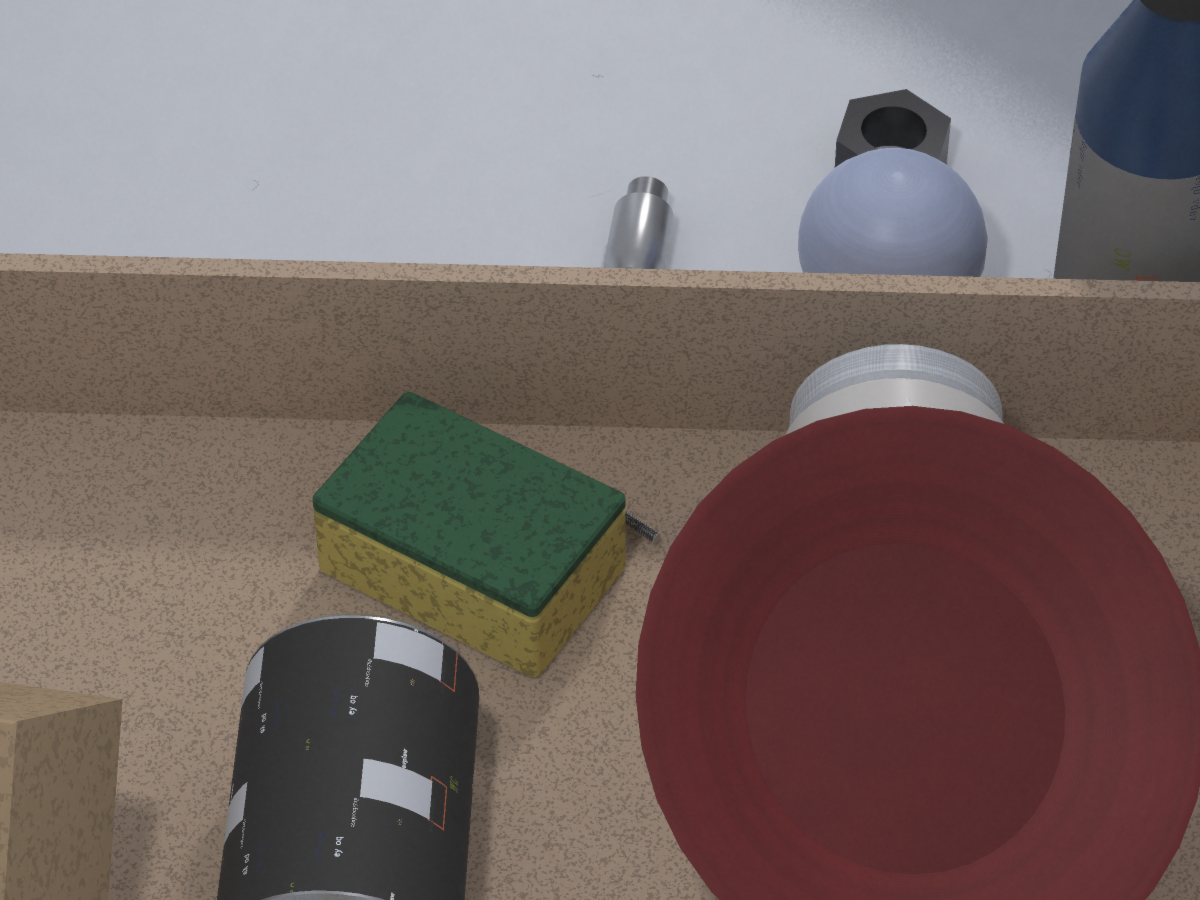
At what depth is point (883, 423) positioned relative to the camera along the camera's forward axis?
109.9 centimetres

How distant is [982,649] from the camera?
43.69 inches

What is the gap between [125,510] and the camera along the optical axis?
4.029 ft

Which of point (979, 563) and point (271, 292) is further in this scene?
point (271, 292)

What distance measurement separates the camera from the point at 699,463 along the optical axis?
124.1cm

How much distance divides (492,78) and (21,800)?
454 mm

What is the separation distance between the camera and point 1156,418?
1.238m

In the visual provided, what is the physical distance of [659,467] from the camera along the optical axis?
1240 millimetres

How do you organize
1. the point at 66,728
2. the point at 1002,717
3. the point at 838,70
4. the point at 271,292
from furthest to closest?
the point at 838,70, the point at 271,292, the point at 1002,717, the point at 66,728

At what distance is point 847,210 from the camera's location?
48.85 inches

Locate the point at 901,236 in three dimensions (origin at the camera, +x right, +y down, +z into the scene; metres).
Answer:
(0.104, -0.073, 1.234)

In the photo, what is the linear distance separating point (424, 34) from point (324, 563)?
272 mm

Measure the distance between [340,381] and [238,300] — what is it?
0.168ft

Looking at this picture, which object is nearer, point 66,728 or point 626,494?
point 66,728

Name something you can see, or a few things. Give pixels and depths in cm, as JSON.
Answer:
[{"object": "ball", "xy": [893, 219], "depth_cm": 123.4}, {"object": "sponge", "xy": [470, 533], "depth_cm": 117.1}]

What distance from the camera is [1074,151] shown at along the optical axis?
121.1 cm

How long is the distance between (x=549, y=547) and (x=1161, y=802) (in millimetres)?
215

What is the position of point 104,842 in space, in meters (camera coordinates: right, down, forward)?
(-0.145, 0.115, 1.054)
